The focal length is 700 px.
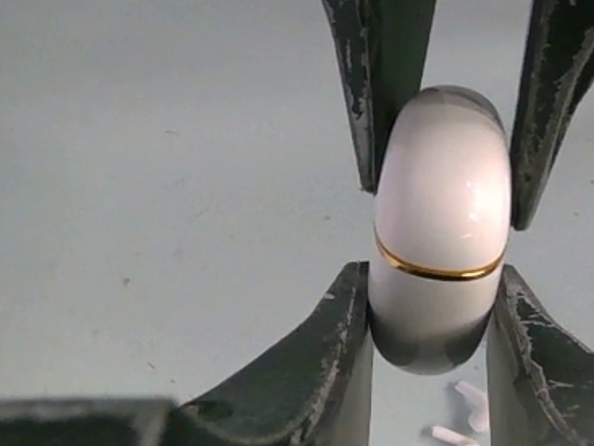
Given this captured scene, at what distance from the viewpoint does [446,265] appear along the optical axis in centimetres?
11.2

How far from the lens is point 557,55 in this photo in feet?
0.352

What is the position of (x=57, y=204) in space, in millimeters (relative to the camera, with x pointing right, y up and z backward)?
(-150, 13, -490)

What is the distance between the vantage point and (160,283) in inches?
17.68

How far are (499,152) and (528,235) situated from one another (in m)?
0.306

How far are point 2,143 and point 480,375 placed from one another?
0.358 m

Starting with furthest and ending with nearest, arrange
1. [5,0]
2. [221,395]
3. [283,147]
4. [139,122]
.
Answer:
[5,0] → [139,122] → [283,147] → [221,395]

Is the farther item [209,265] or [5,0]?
[5,0]

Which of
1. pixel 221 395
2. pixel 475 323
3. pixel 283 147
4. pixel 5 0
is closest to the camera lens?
pixel 221 395

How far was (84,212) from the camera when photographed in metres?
0.483

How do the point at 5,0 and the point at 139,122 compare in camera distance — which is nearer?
the point at 139,122

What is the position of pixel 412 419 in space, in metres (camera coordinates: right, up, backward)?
(0.064, -0.107, -0.380)

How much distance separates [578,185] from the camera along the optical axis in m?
0.410

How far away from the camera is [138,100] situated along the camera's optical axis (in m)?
0.511

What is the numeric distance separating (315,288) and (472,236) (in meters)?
0.315

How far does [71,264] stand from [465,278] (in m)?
0.392

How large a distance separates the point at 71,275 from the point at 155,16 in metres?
0.201

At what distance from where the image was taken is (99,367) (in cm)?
43.7

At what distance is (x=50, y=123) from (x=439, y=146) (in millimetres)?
449

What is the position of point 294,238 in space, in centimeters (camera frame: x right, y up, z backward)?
(0.0, -0.9, -44.0)

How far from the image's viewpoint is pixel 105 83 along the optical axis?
52.3 cm

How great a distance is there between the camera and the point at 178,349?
0.429 meters

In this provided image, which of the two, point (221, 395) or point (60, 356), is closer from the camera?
point (221, 395)
